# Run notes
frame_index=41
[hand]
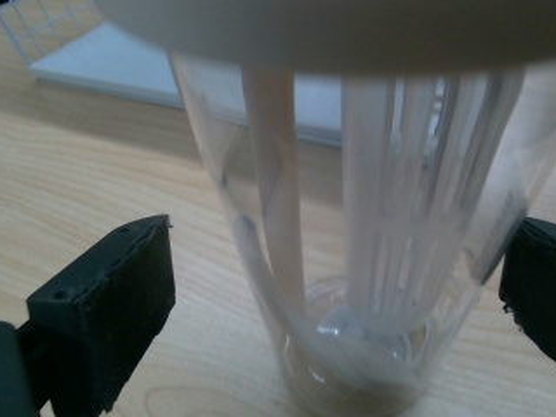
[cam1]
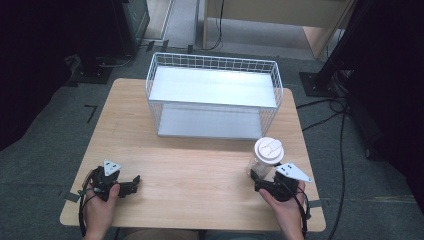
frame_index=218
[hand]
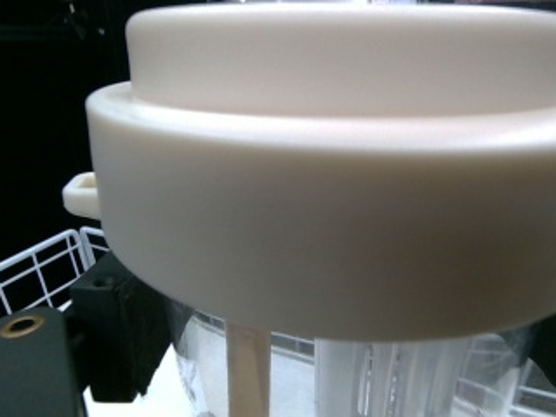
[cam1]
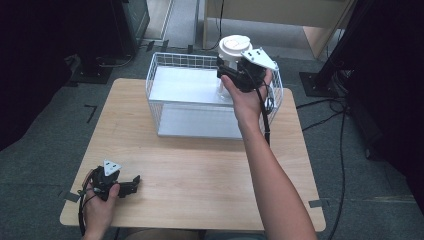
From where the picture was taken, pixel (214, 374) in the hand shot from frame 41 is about 16.4 centimeters away.
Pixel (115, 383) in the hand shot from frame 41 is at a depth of 7.2 centimeters.
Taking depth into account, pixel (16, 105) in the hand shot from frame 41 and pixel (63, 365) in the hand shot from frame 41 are 37.2 centimeters apart.
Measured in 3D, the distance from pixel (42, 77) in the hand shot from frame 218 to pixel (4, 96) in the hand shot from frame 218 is 12.3 centimeters.
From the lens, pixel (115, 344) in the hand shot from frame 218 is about 7.5 centimeters away.
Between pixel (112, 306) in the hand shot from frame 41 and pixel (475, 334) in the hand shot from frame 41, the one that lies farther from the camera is pixel (475, 334) in the hand shot from frame 41.
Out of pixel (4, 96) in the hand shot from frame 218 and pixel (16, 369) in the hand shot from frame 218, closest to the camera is pixel (16, 369) in the hand shot from frame 218.
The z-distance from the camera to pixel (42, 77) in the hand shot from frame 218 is 113.5 centimeters.
